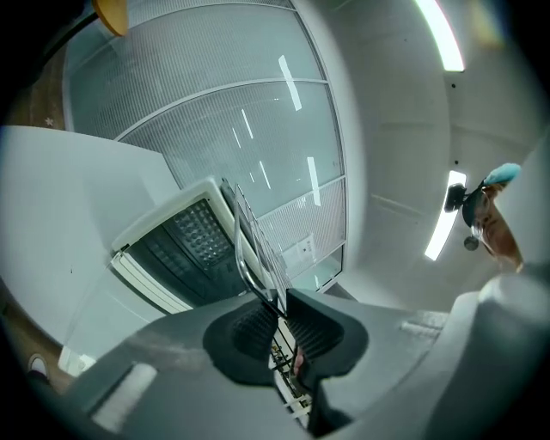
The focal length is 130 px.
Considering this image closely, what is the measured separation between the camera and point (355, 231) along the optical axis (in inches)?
78.20

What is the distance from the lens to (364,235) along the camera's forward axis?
7.275 feet

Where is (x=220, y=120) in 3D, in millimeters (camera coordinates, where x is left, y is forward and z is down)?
(402, 730, -717)

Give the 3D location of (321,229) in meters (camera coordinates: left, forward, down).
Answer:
(-0.554, 1.580, 0.092)

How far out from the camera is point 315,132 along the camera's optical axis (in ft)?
3.500

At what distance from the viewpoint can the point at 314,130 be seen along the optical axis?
1051 mm

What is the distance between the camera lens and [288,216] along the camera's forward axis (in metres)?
1.279

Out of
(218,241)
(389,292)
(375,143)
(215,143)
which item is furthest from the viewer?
(389,292)

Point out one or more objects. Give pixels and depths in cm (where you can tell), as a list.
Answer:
- oven [186,241]: 42.3 cm
- table [61,198]
- rack [250,237]

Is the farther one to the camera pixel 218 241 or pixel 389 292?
pixel 389 292

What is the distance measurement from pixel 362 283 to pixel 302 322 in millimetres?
2793

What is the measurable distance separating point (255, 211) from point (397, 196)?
6.799 ft

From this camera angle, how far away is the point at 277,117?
2.877 feet

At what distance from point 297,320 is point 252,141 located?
42.36 inches

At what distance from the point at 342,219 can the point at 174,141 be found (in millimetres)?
1984

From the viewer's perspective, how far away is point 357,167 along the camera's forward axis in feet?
4.828

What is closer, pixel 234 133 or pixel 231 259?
pixel 231 259

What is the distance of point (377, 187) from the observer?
71.37 inches
